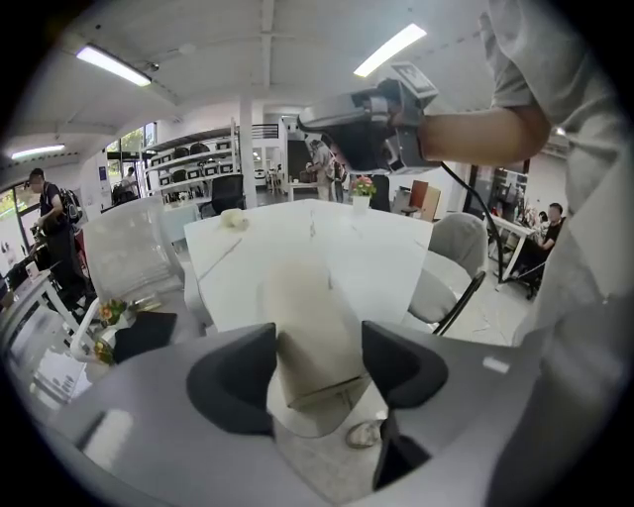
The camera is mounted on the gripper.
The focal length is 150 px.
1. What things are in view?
In view are tables, chairs, shelves, flowers, ceiling lights, several people and a pale box-like object near the gripper.
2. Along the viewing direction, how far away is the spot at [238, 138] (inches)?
92.2 inches or so.
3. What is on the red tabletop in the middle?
The tabletop in the middle is white, not red, and it has a small pale item and a potted plant with flowers on it.
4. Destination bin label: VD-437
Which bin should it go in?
It should go in bin VD-437.
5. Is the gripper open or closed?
The gripper is open, with its two dark jaws apart.
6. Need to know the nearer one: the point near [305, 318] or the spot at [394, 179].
Going with the point near [305, 318].
